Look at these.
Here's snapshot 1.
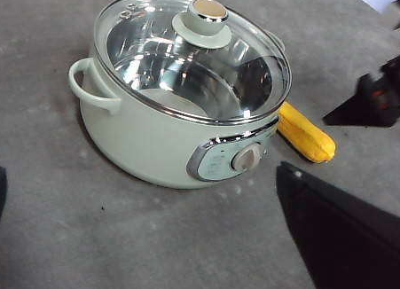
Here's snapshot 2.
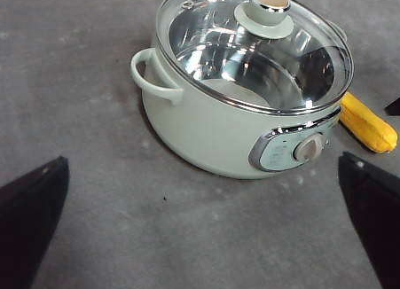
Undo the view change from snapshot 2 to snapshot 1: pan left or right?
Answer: left
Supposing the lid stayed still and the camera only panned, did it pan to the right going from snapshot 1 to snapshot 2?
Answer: no
